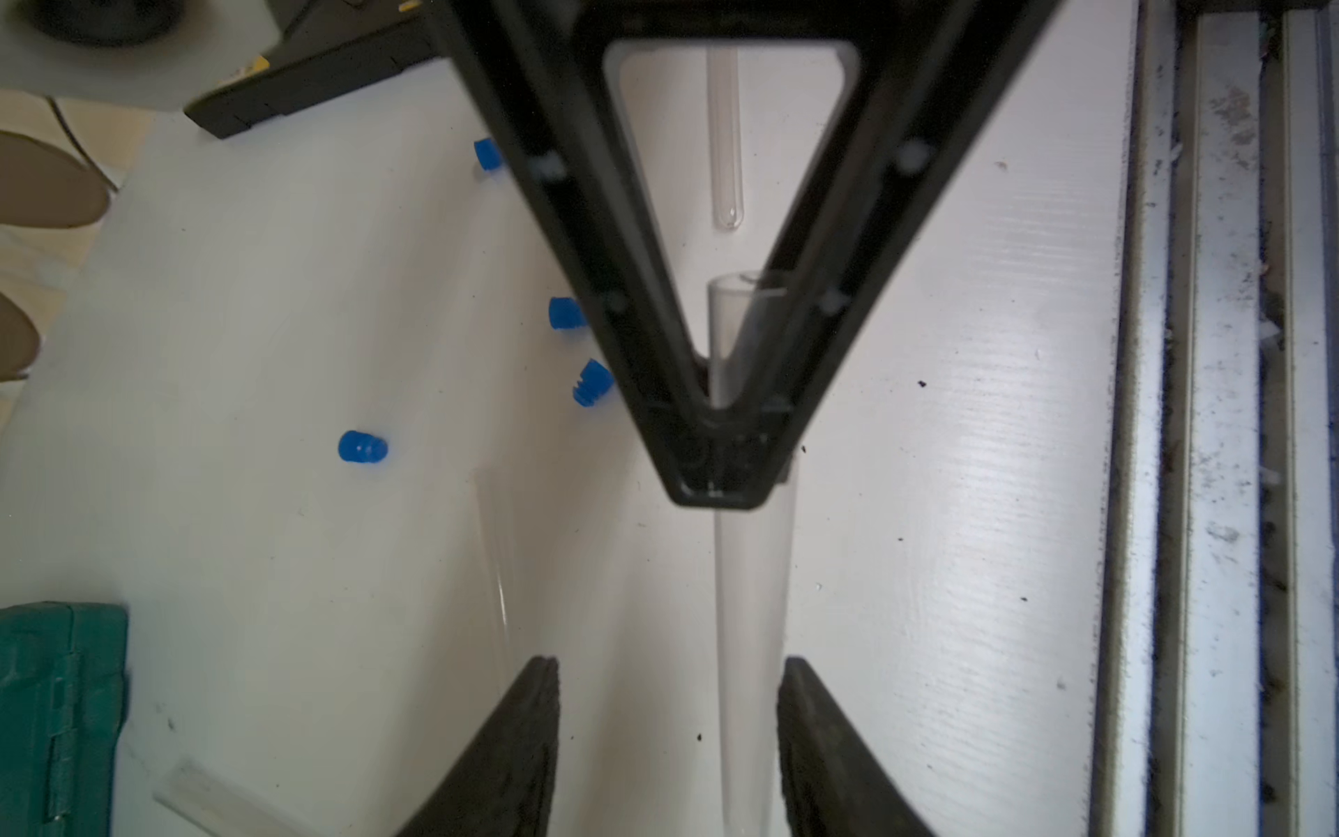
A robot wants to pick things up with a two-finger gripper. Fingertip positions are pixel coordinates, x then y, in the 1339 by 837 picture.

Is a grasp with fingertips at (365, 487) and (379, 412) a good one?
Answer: Yes

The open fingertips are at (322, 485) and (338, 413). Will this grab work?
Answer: No

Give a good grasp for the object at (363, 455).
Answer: [[361, 483], [377, 416]]

